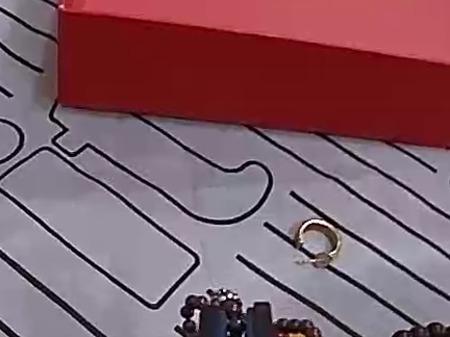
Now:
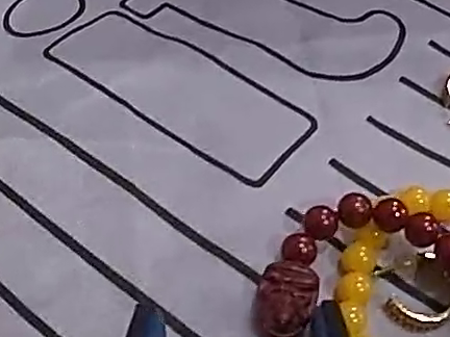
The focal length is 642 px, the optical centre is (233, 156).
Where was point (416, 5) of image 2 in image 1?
[284, 156]
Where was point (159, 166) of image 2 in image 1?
[85, 289]
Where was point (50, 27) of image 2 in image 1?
out of view
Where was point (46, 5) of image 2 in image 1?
out of view
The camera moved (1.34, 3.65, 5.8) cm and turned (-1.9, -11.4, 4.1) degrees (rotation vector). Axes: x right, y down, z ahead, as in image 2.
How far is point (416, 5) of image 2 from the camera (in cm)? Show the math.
In image 1: (284, 156)
Lens distortion: too large to triangulate
Depth by eye: about 19.5 cm
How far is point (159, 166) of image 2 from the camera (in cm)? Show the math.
In image 1: (85, 289)
Lens distortion: too large to triangulate
Depth by eye: about 15.4 cm
